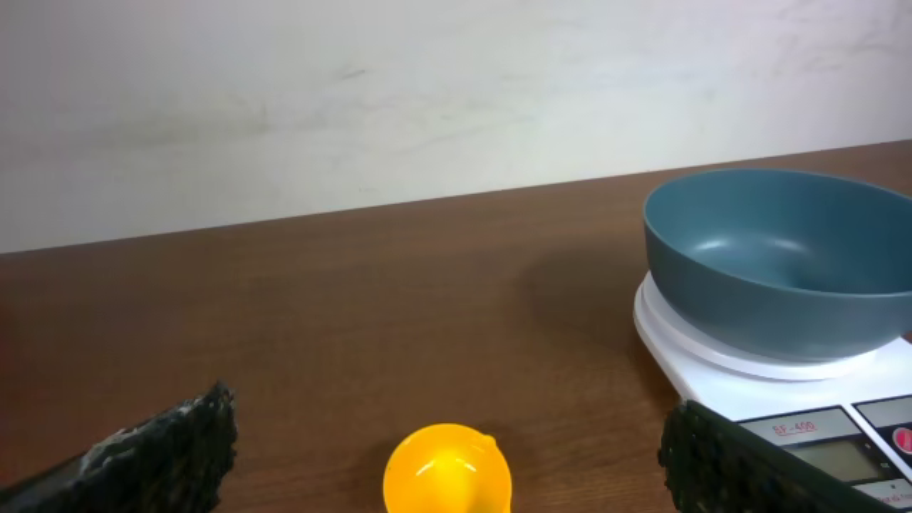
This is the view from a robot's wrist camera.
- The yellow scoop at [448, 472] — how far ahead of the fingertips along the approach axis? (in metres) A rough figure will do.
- 0.10 m.
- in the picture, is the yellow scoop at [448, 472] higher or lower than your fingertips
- Lower.
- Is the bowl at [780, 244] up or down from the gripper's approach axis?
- Down.
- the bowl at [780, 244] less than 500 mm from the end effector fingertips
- Yep.
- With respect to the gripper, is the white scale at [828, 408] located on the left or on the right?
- Right.
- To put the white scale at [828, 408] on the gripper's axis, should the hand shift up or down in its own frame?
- Down.
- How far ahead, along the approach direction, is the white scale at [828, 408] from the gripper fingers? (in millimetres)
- 126 mm.
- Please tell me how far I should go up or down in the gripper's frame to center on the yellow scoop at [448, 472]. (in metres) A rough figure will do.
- Down: 0.14 m.
